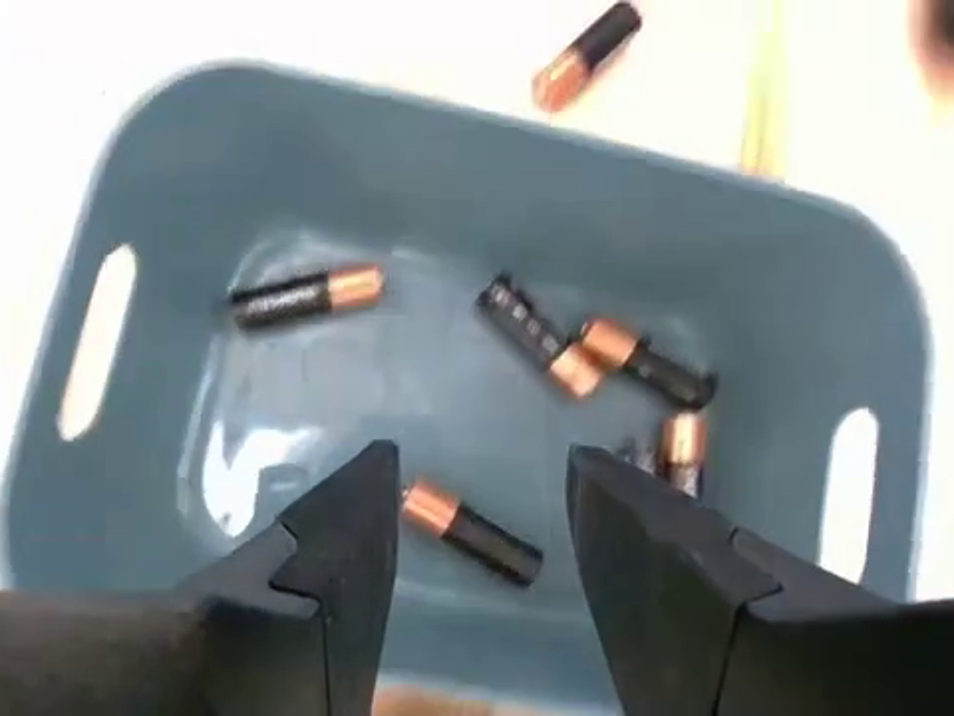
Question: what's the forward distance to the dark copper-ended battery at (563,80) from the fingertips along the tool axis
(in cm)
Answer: For the fingertips to be even with the dark copper-ended battery at (563,80), the arm must advance 15.5 centimeters.

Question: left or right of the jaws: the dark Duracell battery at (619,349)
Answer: The dark Duracell battery at (619,349) is positioned to the gripper's right.

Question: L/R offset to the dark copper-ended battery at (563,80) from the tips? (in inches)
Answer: For the fingers to line up with the dark copper-ended battery at (563,80), the hand should shift 1.5 inches to the right.

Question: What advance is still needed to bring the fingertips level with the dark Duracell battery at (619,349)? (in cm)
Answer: The dark Duracell battery at (619,349) lies ahead of the gripper tips, along the gripper axis, by 10.7 centimeters.

